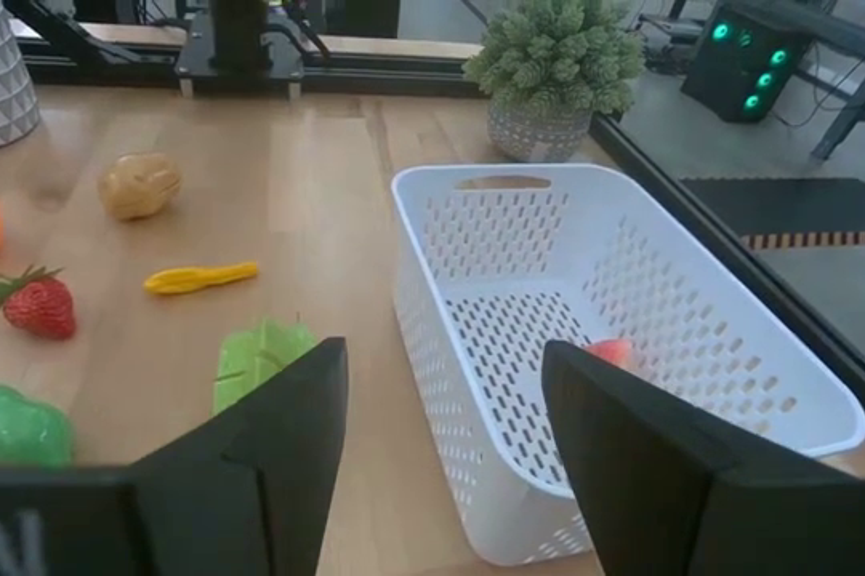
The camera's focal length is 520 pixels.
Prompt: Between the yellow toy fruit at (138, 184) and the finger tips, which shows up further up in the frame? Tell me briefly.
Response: In the frame, the yellow toy fruit at (138, 184) appears further up.

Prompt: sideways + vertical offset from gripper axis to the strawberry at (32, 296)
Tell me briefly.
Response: Shift 20.0 centimeters to the left and 4.5 centimeters down.

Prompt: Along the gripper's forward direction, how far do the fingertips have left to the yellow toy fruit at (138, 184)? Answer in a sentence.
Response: Depth-wise, along the approach, the yellow toy fruit at (138, 184) lies in front of the fingers by 25.6 centimeters.

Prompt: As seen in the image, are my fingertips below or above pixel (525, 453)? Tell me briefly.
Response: The fingertips appear above pixel (525, 453) in the image.

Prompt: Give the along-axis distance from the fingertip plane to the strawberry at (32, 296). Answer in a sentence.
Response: Counting only the direction the gripper points, the strawberry at (32, 296) is ahead of the jaw tips by 15.5 centimeters.

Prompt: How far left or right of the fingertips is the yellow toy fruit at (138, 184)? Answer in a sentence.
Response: To be in line with the yellow toy fruit at (138, 184), the fingertips should slide 18.4 centimeters to the left.

